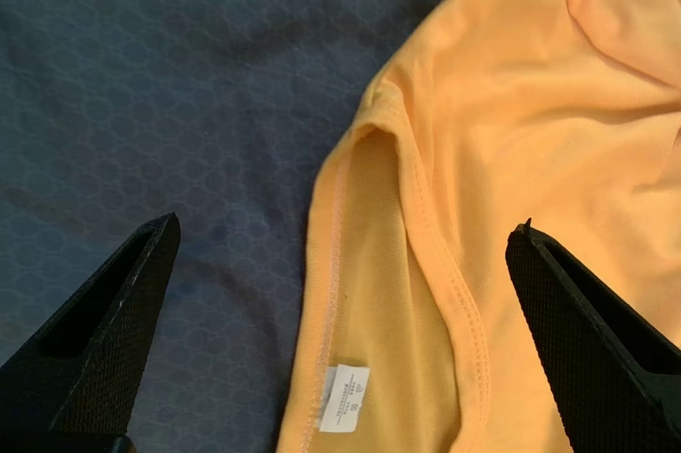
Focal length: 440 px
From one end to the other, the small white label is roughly 2.3 centimeters.
